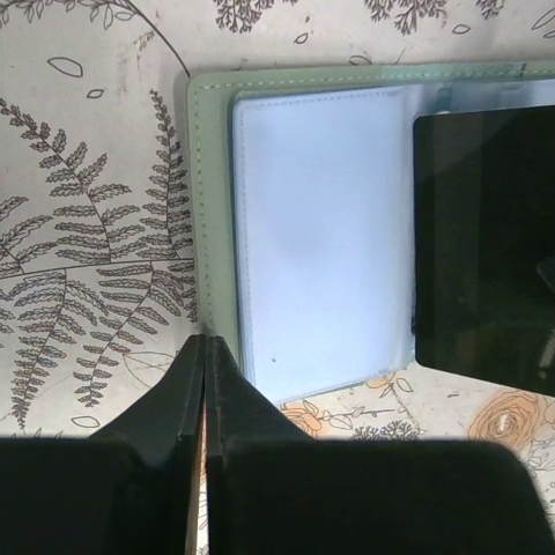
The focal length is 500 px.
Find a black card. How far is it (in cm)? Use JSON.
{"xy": [526, 170], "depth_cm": 12.9}
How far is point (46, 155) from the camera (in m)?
0.131
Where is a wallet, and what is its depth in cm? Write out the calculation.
Position in the image: (397, 179)
Endpoints: (442, 64), (452, 371)
Span in pixels = √((452 - 442)² + (371 - 64)²) = 307 px
Real span ≈ 9.4 cm
Distance = focal length · real span / span in pixels = 500 · 9.4 / 307 = 15.3 cm
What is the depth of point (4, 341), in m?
0.148
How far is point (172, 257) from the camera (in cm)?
15.0
